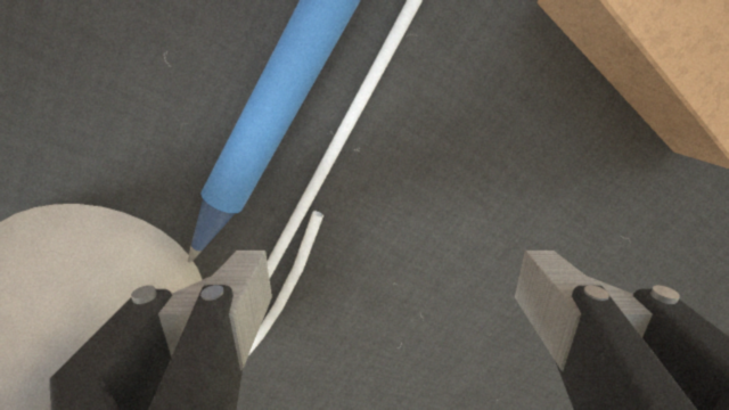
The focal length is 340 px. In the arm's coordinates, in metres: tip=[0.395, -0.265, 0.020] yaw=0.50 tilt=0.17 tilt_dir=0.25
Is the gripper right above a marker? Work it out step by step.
Marker: pixel (270, 112)
Going straight down, the gripper lands at: (368, 208)
Offset right in the image ≈ -0.032 m
Offset up in the image ≈ 0.042 m
Image right, in the arm's axes = (cos(yaw), sin(yaw)) = (cos(0.50), sin(0.50)) = (0.878, 0.479)
Image up, in the arm's axes = (-sin(yaw), cos(yaw)) = (-0.479, 0.878)
Move = offset right · image right + offset up · image up = -0.032 · (0.878, 0.479) + 0.042 · (-0.479, 0.878) = (-0.048, 0.022) m
New position = tip + move = (0.395, -0.265) + (-0.048, 0.022) = (0.347, -0.243) m
Length of the move = √((-0.048)² + 0.022²) = 0.053 m
Lined up (within 0.02 m)? 0.053 ≥ 0.02, so no
